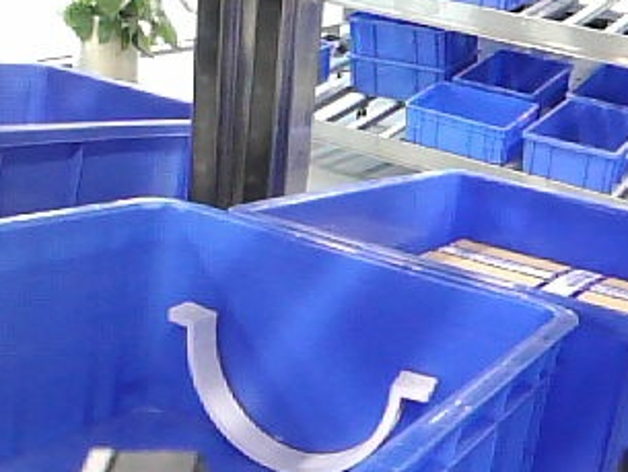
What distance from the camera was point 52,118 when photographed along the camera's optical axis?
1.350 meters

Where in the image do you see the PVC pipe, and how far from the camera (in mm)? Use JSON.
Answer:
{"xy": [239, 427], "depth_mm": 715}

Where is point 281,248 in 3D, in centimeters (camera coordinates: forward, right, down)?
(70.1, -2.3, 0.8)

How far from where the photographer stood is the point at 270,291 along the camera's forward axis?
709 mm

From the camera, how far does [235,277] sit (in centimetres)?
72.0

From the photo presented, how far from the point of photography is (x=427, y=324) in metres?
0.655

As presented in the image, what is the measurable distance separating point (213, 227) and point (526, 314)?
23.3 centimetres

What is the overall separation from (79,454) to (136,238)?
15.0cm

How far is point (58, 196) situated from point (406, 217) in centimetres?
33.5

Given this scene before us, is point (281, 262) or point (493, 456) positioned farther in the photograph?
point (281, 262)

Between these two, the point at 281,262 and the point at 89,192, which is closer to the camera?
the point at 281,262

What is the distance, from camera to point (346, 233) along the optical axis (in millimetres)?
916

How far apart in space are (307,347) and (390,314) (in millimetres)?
69

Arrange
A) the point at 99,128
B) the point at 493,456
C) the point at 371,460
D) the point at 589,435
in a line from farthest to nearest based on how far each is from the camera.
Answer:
the point at 99,128, the point at 589,435, the point at 493,456, the point at 371,460

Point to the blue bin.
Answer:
(369, 458)

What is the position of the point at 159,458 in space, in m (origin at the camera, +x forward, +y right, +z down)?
(0.112, -0.017, 0.024)

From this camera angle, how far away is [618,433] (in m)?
0.642

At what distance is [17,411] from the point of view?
65.7 cm

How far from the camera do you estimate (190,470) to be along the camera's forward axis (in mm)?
111
